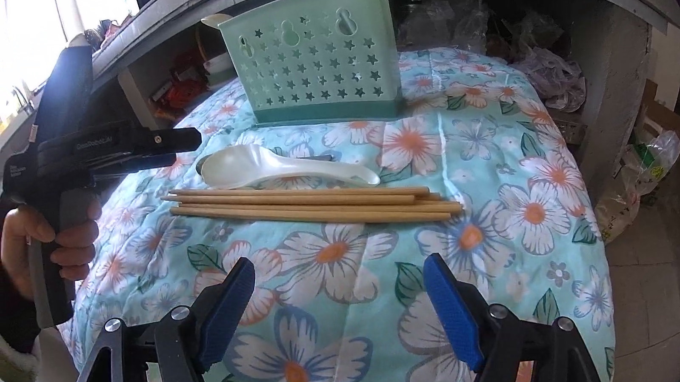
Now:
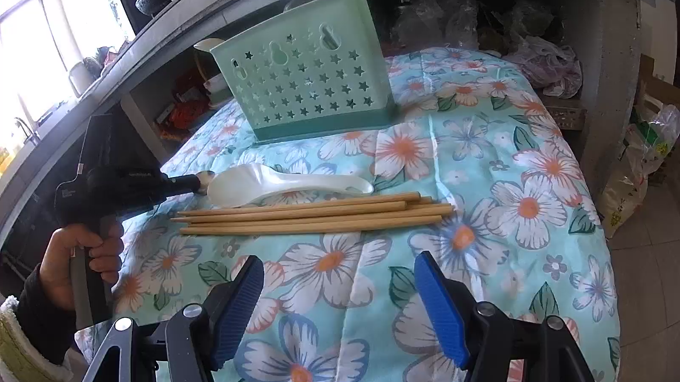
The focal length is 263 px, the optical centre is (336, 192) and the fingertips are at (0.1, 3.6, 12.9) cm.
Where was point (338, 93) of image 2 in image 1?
[348, 81]
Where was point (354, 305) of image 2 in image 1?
[357, 301]
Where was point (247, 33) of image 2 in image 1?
[258, 10]
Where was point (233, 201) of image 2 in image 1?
[228, 182]
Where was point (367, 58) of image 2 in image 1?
[381, 47]
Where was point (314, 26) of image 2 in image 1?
[331, 9]
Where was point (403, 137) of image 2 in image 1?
[411, 131]
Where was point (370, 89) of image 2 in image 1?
[381, 79]
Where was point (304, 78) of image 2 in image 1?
[313, 62]
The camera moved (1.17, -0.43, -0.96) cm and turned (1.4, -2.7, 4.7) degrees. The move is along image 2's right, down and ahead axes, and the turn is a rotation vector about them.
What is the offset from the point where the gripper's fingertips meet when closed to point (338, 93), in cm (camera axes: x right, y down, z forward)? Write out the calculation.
In image 1: (348, 81)
Lens distortion: too large to triangulate
Depth ~ 24.7 cm
Right of the camera ~ 0.2 cm
Down from the camera ~ -9.8 cm
From the fingertips = (right, down, depth) - fingertips = (0.2, -9.8, 24.7) - (0.1, 3.6, 12.9) = (0.1, -13.4, 11.8) cm
Between the fingers? no
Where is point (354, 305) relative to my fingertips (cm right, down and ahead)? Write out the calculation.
In image 1: (357, 301)
Lens distortion: small
Corrected for the turn = (357, 301) rotated by (-1.4, 2.7, -4.7) degrees = (379, 307)
Shift in x = 379 - 354 = 25 px
Pixels from centre = 379 - 336 = 43 px
Depth = (focal length * move right - pixels from centre * move ahead) / shift = (263 * 1.17 - 43 * (-0.96)) / 25 = (307.71 - (-41.28)) / 25 = 348.99 / 25 = 14.0 cm
Right of the camera ~ 1.0 cm
Down from the camera ~ 6.4 cm
From the fingertips = (right, down, depth) - fingertips = (1.0, 6.4, 14.0) - (0.1, 3.6, 12.9) = (0.9, 2.8, 1.1) cm
Between the fingers? no
